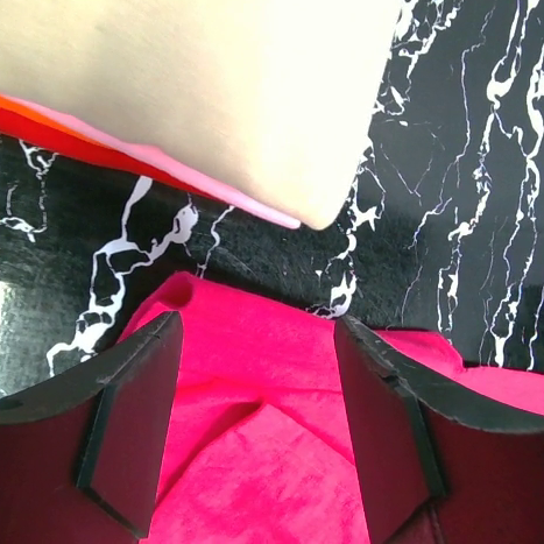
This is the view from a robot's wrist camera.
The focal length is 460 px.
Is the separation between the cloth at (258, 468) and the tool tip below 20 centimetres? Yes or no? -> yes
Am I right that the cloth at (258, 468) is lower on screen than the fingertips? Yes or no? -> yes
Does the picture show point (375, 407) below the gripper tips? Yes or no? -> yes
